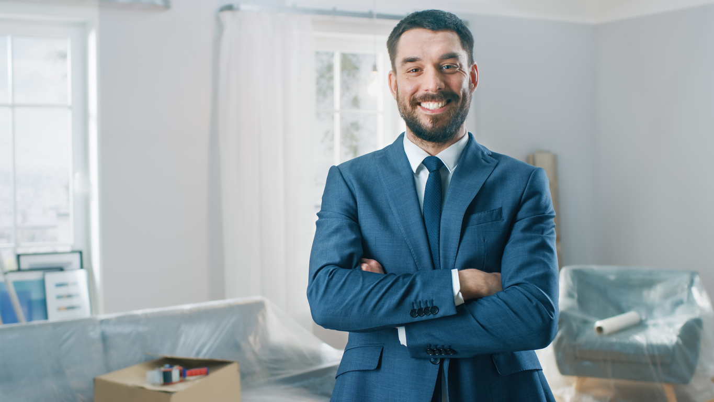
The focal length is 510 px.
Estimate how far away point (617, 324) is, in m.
2.89
